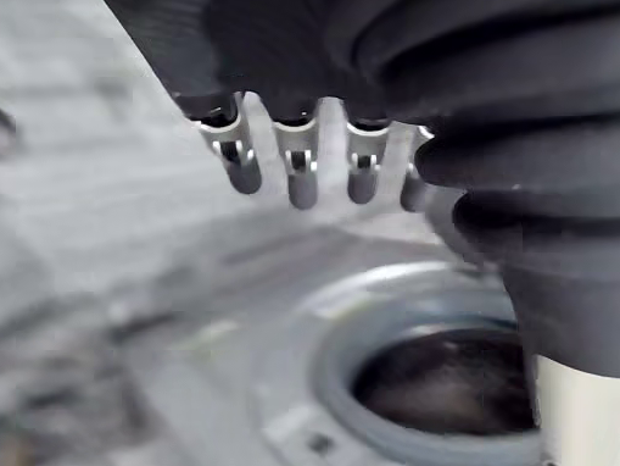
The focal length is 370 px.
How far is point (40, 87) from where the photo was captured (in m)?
0.531

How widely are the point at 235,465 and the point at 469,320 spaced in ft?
1.131

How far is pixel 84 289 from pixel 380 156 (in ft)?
1.870

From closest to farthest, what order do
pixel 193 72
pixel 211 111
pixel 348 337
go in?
1. pixel 193 72
2. pixel 211 111
3. pixel 348 337

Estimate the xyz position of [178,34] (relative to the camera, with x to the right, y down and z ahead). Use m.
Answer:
(-0.026, -0.039, 0.080)

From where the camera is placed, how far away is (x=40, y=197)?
0.537 meters

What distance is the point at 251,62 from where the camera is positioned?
8.4 centimetres

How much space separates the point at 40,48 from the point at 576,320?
2.172ft

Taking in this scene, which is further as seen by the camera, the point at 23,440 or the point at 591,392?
the point at 23,440

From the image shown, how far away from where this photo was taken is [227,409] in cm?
35.0

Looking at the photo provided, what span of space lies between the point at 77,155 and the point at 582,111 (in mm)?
634

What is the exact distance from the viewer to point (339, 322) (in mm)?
476

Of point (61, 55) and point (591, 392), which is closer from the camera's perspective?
point (591, 392)

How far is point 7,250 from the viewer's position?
51.9 centimetres

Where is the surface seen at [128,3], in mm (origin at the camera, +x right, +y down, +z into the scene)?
(-33, -42, 74)

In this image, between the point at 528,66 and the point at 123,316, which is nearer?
the point at 528,66

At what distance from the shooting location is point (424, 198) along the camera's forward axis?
0.154 m

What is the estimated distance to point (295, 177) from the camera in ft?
0.566

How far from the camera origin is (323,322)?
0.477m

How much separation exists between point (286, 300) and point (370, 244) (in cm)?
22.5

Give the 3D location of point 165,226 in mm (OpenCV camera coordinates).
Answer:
(-240, -8, 641)

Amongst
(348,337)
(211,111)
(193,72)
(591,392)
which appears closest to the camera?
(591,392)

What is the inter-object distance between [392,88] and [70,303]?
63.4 cm
